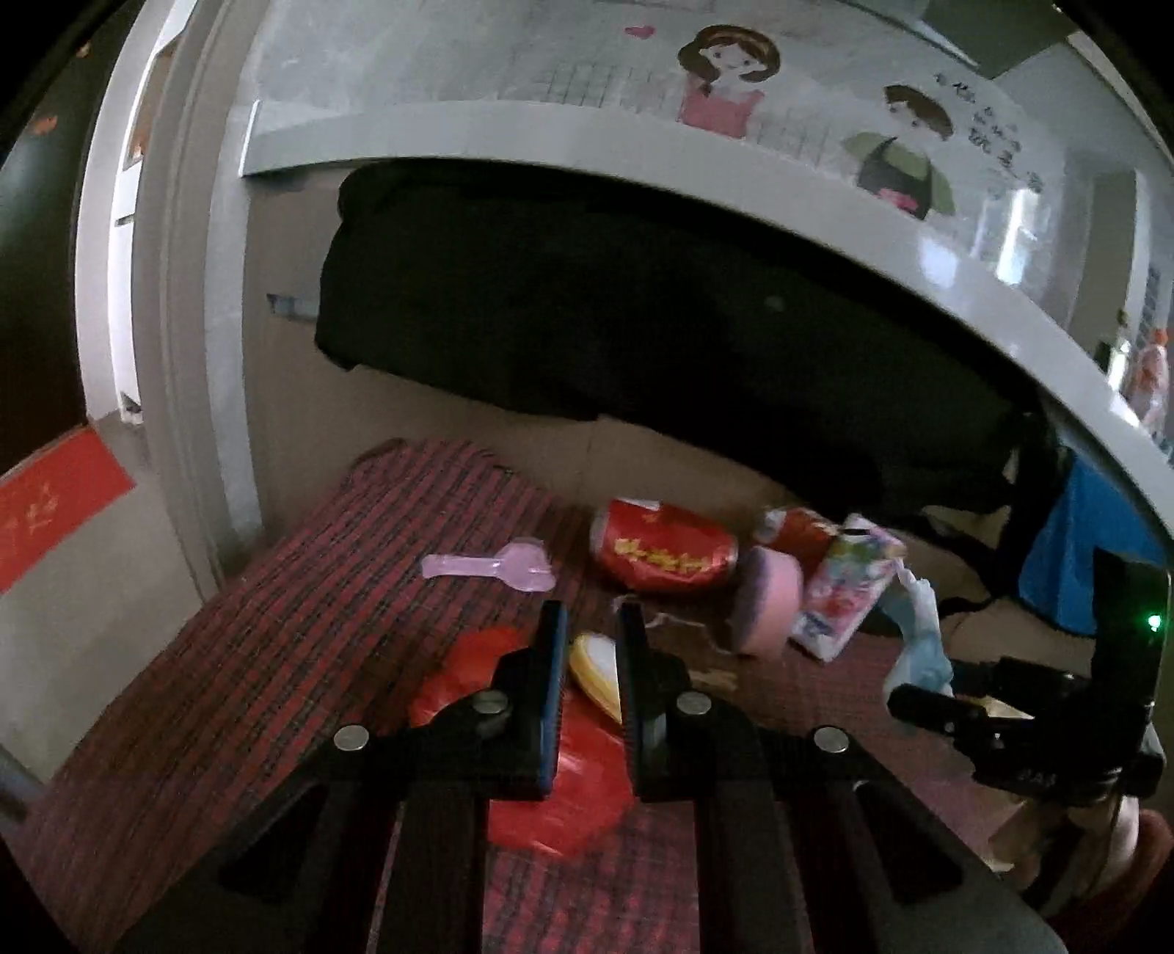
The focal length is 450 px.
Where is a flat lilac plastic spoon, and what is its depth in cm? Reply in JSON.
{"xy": [492, 566], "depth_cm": 32.4}
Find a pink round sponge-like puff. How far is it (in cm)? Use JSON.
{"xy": [764, 599], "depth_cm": 28.2}
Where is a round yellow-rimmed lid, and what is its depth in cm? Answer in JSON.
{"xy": [599, 665], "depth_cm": 19.2}
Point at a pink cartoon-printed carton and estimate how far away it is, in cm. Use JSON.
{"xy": [844, 588], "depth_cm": 30.4}
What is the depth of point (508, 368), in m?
0.341
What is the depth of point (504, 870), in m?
0.154
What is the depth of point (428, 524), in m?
0.335
